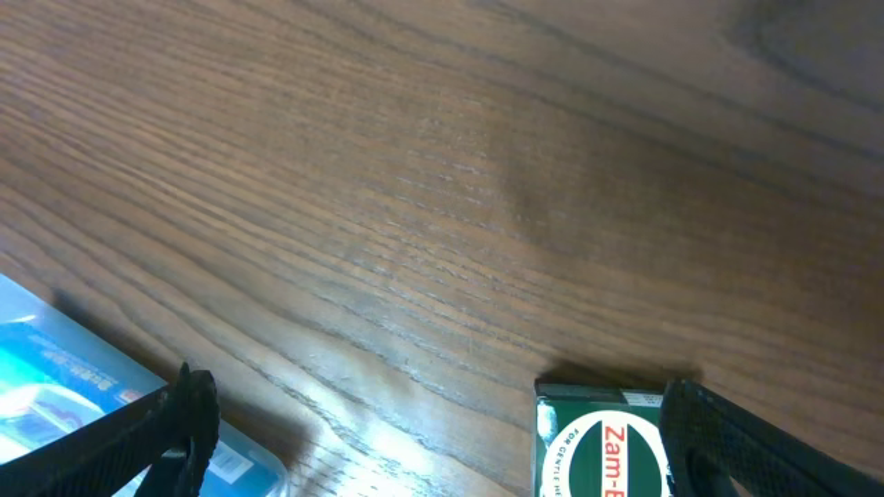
Prompt: Estimate how much forward motion is left before the fingertips draw level with the dark green Zam-Buk box near 600,456.
Response: The dark green Zam-Buk box near 600,456: 2.3 in.

Prompt: What would it take, sideways and vertically, for the arm to point at the dark green Zam-Buk box near 600,456?
Response: It needs 2.6 in to the right and 3.2 in down.

